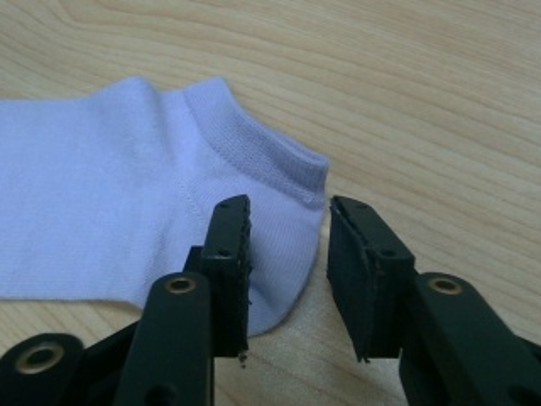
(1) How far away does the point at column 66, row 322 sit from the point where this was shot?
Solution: Looks like 10.8 cm.
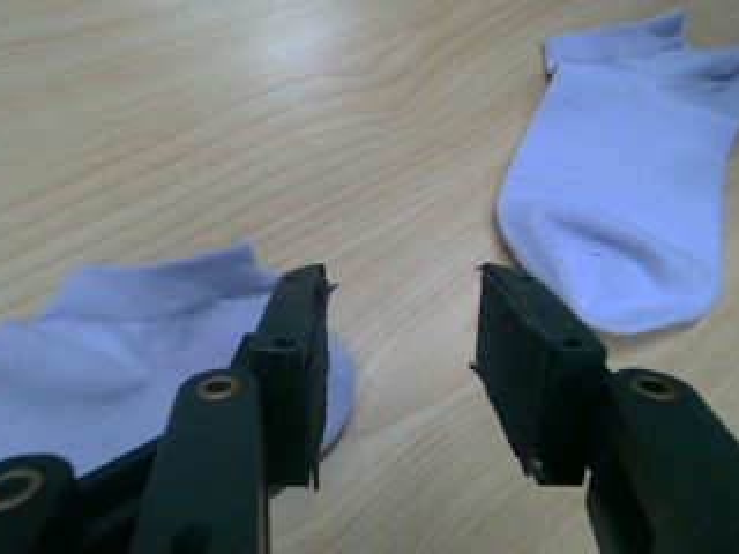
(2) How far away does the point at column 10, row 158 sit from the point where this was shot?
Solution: Looks like 17.7 cm.
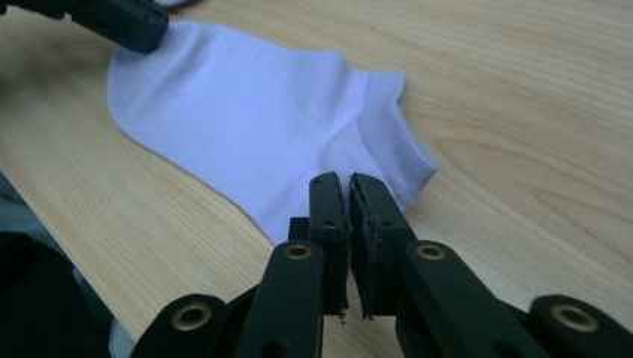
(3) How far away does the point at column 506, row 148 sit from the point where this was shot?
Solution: Looks like 12.7 cm.
